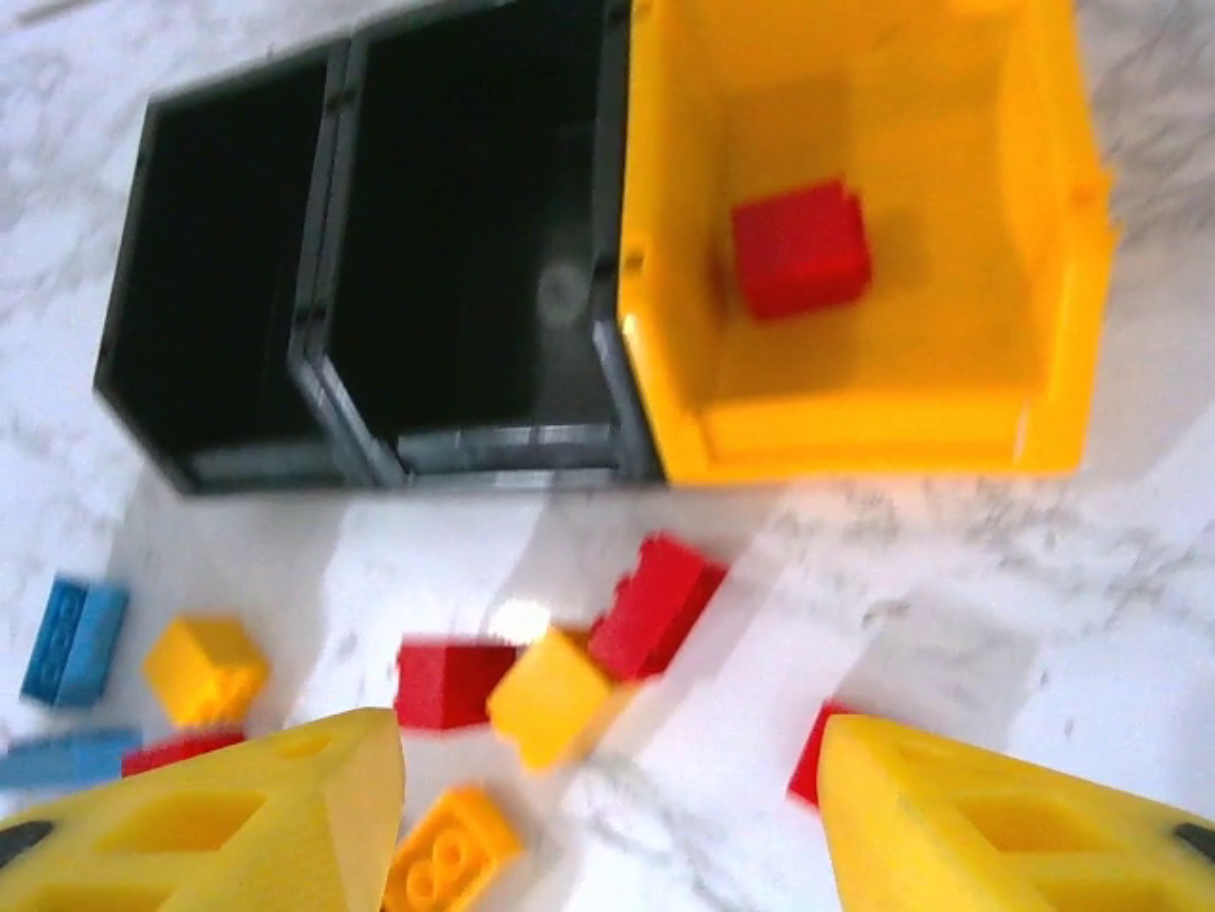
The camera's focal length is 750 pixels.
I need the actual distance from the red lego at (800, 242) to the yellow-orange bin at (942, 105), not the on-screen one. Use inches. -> Roughly 3.3 in.
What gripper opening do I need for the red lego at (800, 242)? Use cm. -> Roughly 4.2 cm.
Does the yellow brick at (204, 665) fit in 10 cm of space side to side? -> Yes.
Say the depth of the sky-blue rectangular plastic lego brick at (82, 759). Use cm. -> Roughly 34.2 cm.
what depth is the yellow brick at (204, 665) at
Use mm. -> Roughly 318 mm.
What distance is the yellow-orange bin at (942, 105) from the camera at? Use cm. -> Roughly 26.8 cm.
